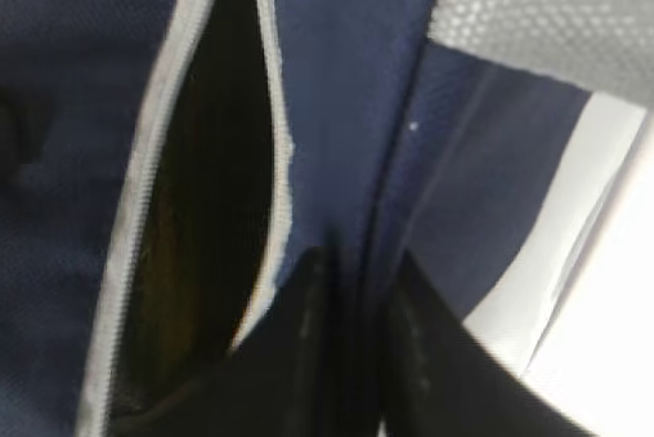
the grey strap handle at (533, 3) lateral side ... right
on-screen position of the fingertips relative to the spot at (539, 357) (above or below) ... above
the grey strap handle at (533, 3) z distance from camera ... 9.1 cm
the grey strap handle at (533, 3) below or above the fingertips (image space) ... above
